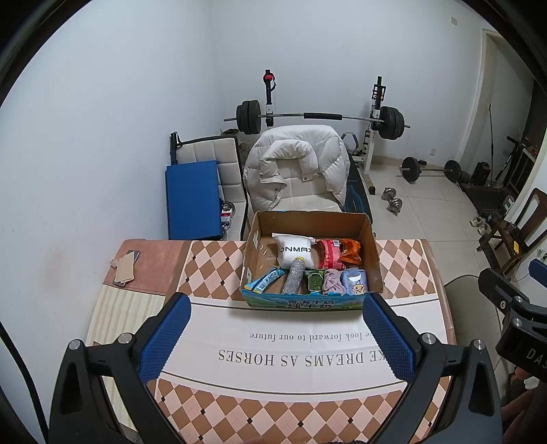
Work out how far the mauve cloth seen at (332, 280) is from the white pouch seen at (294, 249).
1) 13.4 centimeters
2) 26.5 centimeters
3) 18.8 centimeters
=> 1
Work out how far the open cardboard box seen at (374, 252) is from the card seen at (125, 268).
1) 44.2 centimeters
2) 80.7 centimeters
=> 2
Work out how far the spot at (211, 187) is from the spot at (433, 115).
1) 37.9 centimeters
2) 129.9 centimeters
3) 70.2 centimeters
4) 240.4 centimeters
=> 4
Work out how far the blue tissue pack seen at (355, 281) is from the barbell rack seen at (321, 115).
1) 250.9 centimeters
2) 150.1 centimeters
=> 2
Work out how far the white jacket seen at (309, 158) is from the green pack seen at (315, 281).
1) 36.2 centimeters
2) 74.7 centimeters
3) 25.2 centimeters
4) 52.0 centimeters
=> 2
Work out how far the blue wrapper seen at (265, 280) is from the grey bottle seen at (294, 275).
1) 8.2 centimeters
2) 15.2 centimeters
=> 1
